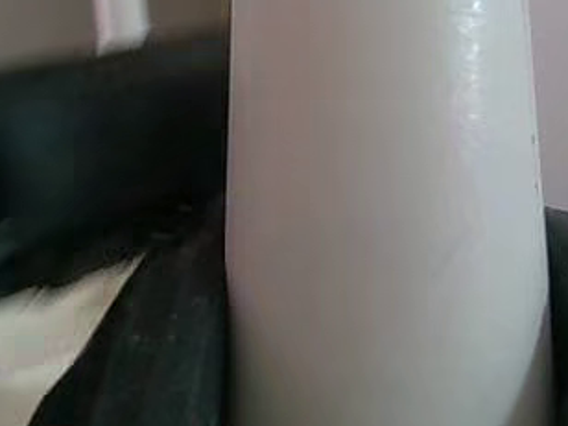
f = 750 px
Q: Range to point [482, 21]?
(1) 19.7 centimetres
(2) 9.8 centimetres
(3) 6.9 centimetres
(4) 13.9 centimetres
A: (3)
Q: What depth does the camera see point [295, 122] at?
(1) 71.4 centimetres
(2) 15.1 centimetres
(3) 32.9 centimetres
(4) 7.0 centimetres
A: (4)
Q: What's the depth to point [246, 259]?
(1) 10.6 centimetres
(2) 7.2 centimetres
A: (2)
